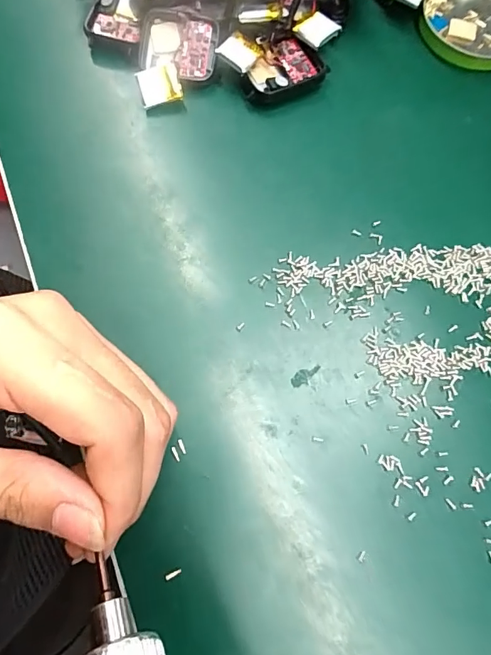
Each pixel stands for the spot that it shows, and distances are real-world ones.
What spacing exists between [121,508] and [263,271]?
126mm

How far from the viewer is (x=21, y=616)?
10.39 inches

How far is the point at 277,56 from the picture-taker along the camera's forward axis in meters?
0.242

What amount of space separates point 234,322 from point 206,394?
3.6 centimetres

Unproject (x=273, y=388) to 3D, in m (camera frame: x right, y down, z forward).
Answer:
(0.012, 0.026, 0.203)

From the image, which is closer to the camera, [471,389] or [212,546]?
[212,546]

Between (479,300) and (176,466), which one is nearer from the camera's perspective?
(176,466)

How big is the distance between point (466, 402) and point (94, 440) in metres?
0.160

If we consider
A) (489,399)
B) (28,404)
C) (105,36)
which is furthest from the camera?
(105,36)

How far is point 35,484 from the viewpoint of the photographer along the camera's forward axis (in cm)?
12.4

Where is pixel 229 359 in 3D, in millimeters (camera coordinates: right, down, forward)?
(-8, 14, 204)

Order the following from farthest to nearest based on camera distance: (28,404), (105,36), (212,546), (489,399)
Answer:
(105,36), (489,399), (212,546), (28,404)

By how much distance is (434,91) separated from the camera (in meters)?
0.250

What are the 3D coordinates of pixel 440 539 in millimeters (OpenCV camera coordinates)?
(77, 83, 191)

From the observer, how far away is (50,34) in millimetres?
253

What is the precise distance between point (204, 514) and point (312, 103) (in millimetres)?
212

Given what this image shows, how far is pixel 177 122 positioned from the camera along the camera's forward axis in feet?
0.796

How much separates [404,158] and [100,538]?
0.726ft

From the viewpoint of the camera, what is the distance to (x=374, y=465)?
19.7 cm

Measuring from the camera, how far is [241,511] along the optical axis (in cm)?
19.0

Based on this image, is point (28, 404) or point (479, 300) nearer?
point (28, 404)

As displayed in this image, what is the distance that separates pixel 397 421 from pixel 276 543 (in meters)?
0.071

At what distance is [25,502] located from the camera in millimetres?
123
